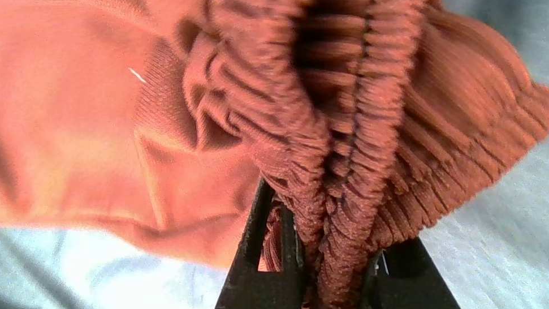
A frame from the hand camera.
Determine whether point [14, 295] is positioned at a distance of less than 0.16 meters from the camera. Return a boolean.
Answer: False
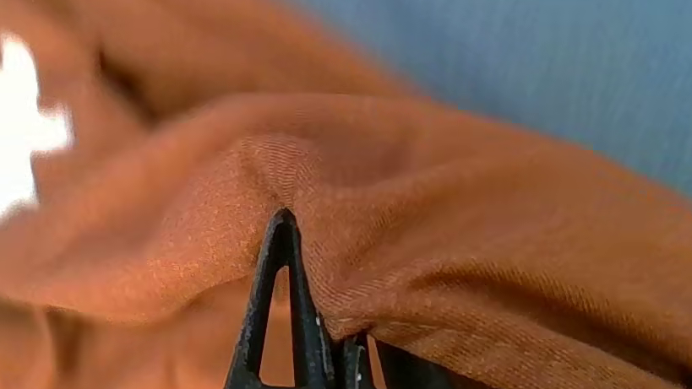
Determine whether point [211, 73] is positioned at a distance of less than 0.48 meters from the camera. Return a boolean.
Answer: True
